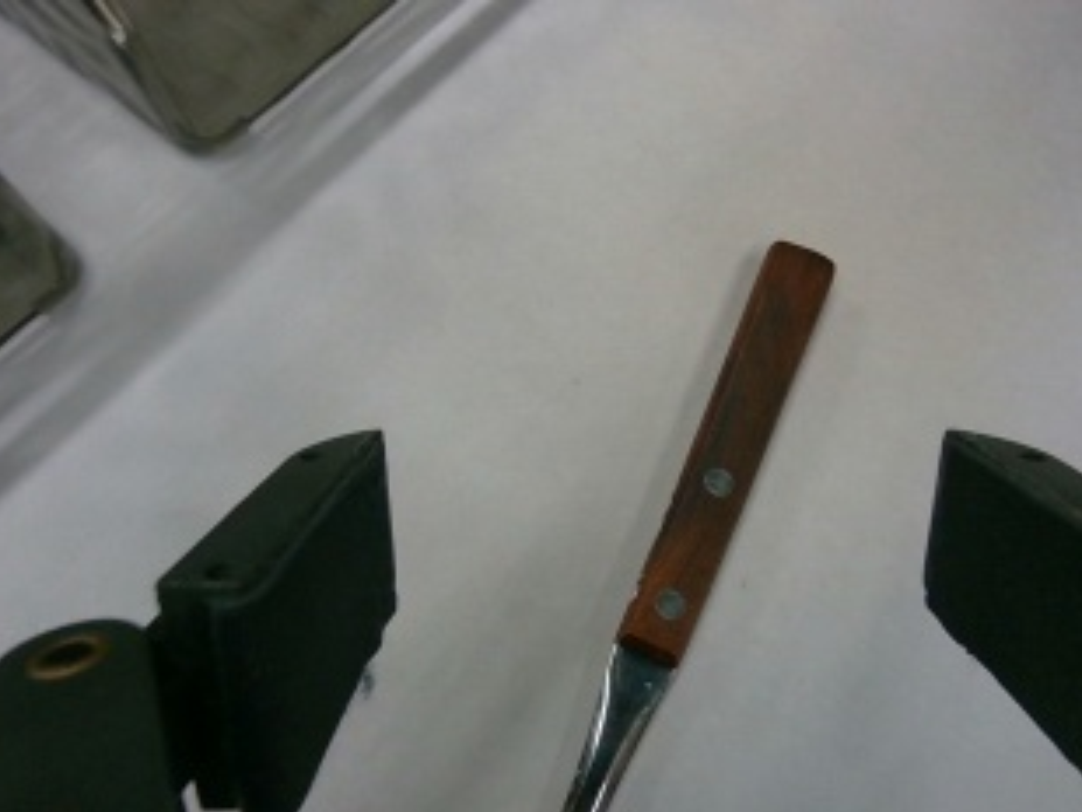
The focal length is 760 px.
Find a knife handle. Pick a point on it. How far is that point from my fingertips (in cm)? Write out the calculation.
Where the fingertips would meet: pixel (662, 471), depth ≈ 11.4 cm
Knife handle: pixel (793, 285), depth ≈ 17.2 cm
Ahead = object depth − fingertip depth = 17.2 − 11.4 = 5.8 cm
Right of the fingertips ≈ 3.5 cm
Down from the fingertips ≈ -3.8 cm
Distance = √(ahead² + right² + down²) = √(5.8² + 3.5² + (-3.8)²) = 7.8 cm
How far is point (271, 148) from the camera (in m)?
0.181
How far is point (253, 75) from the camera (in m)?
0.171
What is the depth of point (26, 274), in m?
0.152
